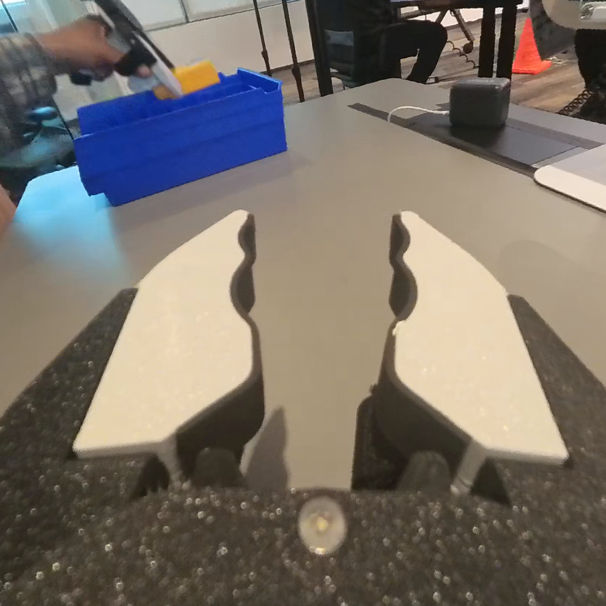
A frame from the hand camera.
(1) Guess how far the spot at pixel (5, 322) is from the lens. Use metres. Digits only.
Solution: 0.396
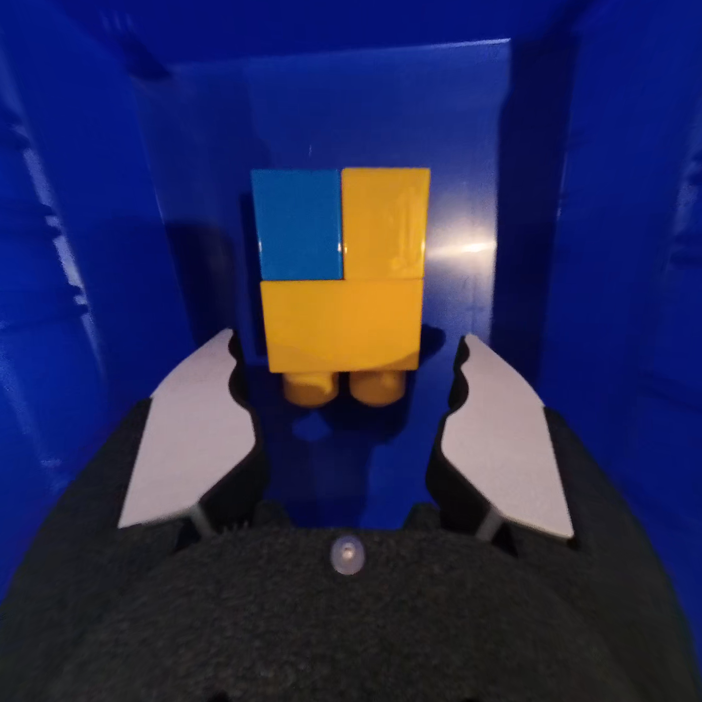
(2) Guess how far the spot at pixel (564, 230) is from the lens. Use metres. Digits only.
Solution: 0.136
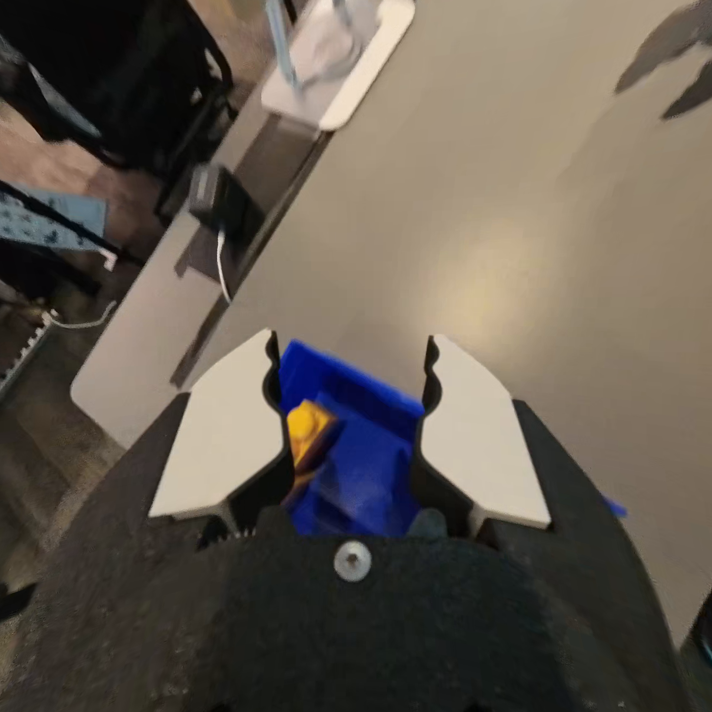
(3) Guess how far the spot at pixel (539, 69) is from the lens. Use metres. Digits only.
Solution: 0.375
